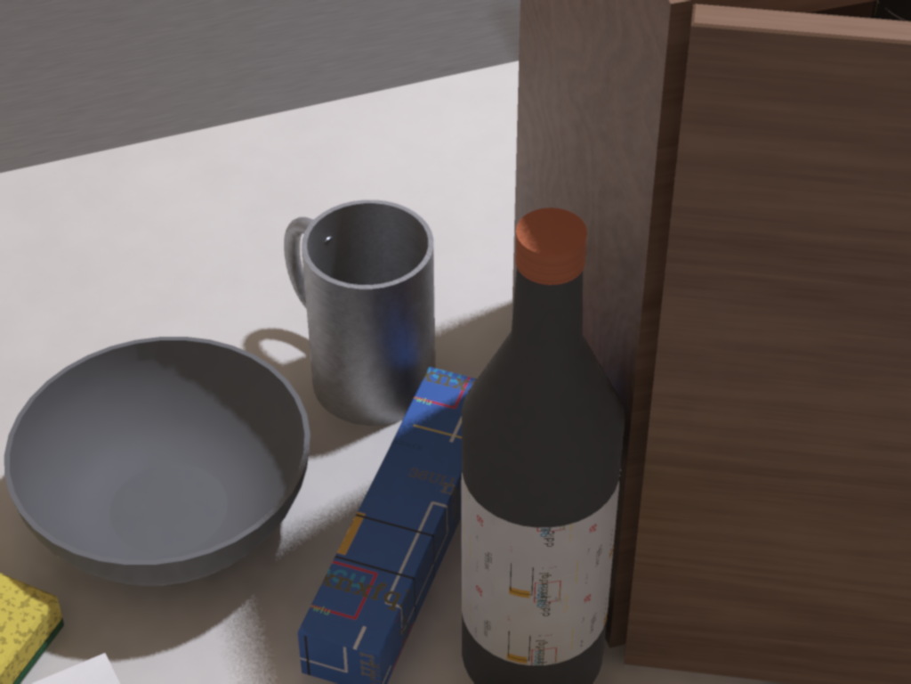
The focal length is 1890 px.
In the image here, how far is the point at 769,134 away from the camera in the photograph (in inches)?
29.06

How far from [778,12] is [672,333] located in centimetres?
16.6

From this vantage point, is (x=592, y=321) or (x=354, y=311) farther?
(x=354, y=311)

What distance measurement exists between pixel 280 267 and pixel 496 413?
15.83 inches

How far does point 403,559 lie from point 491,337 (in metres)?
0.214

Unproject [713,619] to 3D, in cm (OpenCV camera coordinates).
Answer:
(13.2, 14.1, 96.2)

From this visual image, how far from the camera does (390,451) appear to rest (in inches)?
41.73

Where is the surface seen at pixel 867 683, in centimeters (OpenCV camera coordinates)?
(21.5, 17.8, 98.1)

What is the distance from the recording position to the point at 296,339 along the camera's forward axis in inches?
46.27

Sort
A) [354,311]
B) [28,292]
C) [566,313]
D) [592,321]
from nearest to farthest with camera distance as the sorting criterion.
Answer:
[566,313] < [592,321] < [354,311] < [28,292]

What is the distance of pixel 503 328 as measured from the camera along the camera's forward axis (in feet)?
3.878

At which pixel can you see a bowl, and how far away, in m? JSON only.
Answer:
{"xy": [158, 459], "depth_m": 1.100}

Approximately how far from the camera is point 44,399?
1.067 metres

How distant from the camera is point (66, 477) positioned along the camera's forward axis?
107.5cm

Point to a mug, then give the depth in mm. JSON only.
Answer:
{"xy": [366, 323], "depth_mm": 1064}

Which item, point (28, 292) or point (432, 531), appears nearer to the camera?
point (432, 531)

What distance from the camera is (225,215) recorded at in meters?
1.257

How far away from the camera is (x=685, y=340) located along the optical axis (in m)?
0.825

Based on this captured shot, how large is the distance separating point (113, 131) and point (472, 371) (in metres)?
1.730
